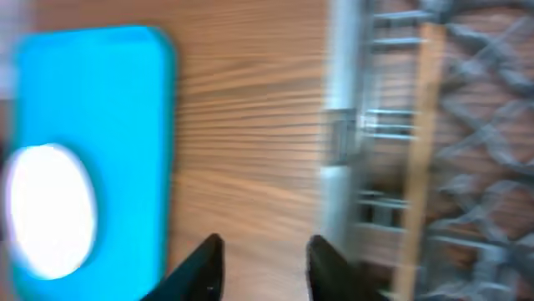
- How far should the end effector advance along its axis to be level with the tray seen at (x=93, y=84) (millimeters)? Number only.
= 293
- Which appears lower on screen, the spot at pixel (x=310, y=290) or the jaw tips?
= the spot at pixel (x=310, y=290)
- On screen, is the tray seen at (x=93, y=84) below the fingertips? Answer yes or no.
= no
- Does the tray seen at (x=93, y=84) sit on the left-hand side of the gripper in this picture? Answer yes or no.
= yes
